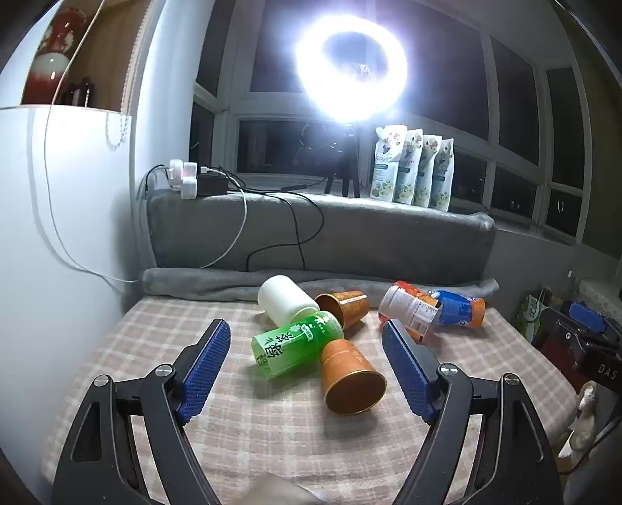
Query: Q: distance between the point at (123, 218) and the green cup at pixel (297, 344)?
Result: 44.4 cm
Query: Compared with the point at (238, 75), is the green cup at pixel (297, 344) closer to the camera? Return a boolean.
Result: True
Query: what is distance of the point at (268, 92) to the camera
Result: 95.1 cm
